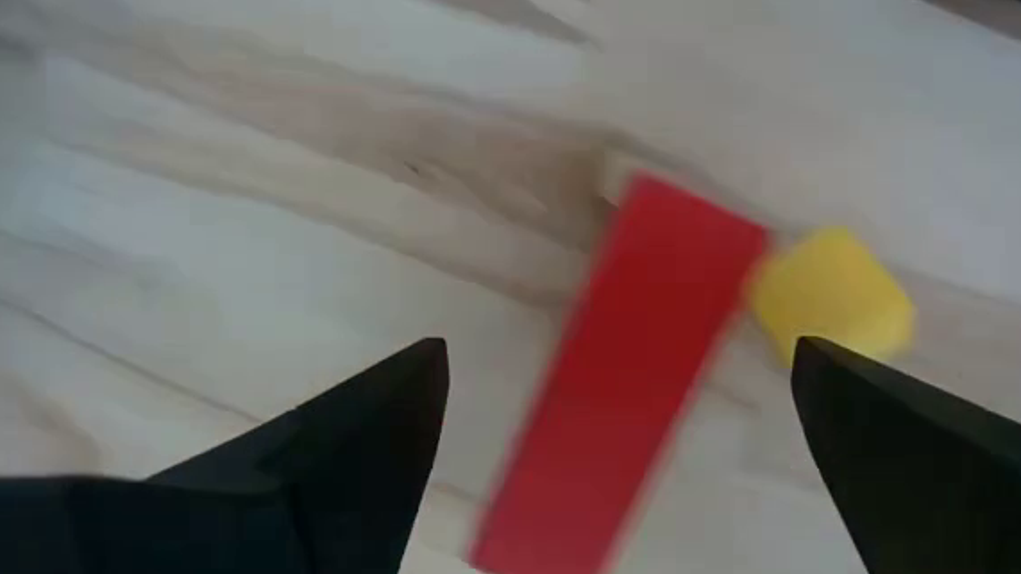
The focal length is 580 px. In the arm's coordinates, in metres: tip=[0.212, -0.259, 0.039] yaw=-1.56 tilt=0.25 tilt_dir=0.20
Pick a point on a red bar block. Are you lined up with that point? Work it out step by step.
Red bar block: pixel (615, 385)
Spot straight below the gripper: (620, 355)
Gap right in the picture ≈ -0.001 m
Gap up in the picture ≈ -0.006 m
Picture right, in the arm's axes = (cos(yaw), sin(yaw)) = (cos(-1.56), sin(-1.56)) = (0.011, -1.000)
Picture up, in the arm's axes = (-sin(yaw), cos(yaw)) = (1.000, 0.011)
Move = gap right × picture right + gap up × picture up = -0.001 × (0.011, -1.000) + (-0.006) × (1.000, 0.011) = (-0.006, 0.001) m
Target = tip + move = (0.212, -0.259) + (-0.006, 0.001) = (0.206, -0.258) m
Distance to move = √((-0.006)² + 0.001²) = 0.006 m
Lined up (within 0.02 m)? 0.006 < 0.02, so yes
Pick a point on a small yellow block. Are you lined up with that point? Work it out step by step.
Small yellow block: pixel (830, 297)
Spot straight below the gripper: (620, 355)
Gap right in the picture ≈ 0.055 m
Gap up in the picture ≈ 0.005 m
Picture right, in the arm's axes = (cos(yaw), sin(yaw)) = (cos(-1.56), sin(-1.56)) = (0.011, -1.000)
Picture up, in the arm's axes = (-sin(yaw), cos(yaw)) = (1.000, 0.011)
Move = gap right × picture right + gap up × picture up = 0.055 × (0.011, -1.000) + 0.005 × (1.000, 0.011) = (0.006, -0.055) m
Target = tip + move = (0.212, -0.259) + (0.006, -0.055) = (0.218, -0.314) m
Distance to move = √(0.006² + (-0.055)²) = 0.055 m
Lined up (within 0.02 m)? 0.055 ≥ 0.02, so no
